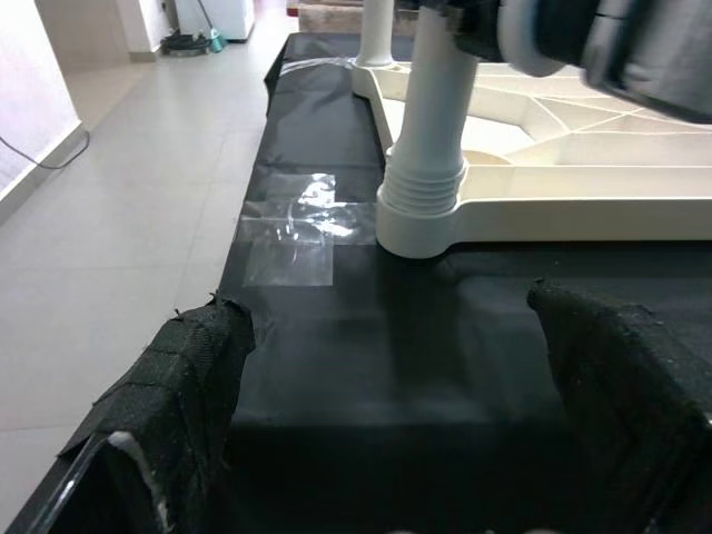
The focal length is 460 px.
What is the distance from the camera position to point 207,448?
78 millimetres

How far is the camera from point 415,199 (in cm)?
28.5

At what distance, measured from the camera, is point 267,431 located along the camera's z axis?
0.203m

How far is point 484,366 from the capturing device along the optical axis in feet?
0.768

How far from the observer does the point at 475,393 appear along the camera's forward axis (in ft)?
0.729

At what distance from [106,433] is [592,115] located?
0.523m

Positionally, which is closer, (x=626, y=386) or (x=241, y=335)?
(x=626, y=386)

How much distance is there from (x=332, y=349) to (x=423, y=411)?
0.057 metres

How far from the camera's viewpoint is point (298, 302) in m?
0.268

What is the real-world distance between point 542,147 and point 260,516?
0.351 metres

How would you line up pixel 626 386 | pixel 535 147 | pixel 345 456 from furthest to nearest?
pixel 535 147, pixel 345 456, pixel 626 386

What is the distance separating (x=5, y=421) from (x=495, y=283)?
1082 mm

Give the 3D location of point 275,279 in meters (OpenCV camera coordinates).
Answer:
(-0.054, 0.007, 0.283)

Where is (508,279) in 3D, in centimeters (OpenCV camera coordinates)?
(9.5, 0.7, 28.8)

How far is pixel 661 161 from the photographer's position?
42.2cm

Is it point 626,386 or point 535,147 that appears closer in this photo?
point 626,386

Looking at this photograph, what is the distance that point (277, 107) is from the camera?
528 mm

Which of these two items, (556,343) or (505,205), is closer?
(556,343)

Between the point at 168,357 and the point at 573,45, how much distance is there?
0.596 ft

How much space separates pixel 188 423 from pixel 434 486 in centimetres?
17.4

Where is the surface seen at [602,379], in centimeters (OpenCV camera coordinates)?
(4.2, 1.9, 7.7)

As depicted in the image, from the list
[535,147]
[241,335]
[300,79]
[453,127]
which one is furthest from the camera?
[300,79]

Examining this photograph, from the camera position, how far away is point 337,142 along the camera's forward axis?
45.0 centimetres
